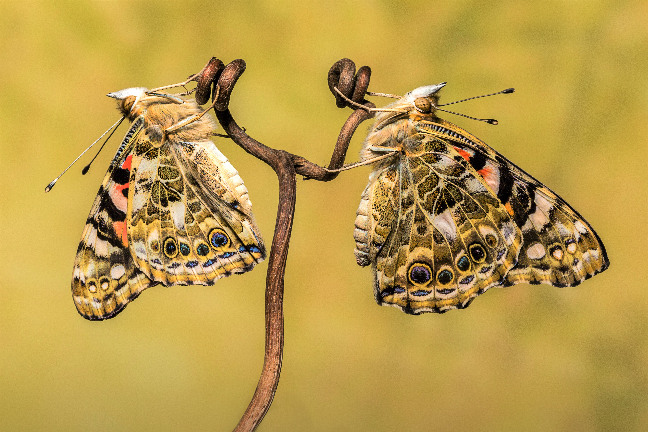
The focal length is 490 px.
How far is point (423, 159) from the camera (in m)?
0.061
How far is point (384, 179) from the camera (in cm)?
6.2
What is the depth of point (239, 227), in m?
0.060
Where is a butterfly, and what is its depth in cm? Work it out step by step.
Location: (459, 215)
Endpoints: (361, 157), (585, 279)
Apparent size = √((585 − 361)² + (279 − 157)²) = 255 px
Physical size ≈ 3.2 cm
Distance from the camera = focal length × physical size / apparent size = 490 × 3.2 / 255 = 6.1 cm
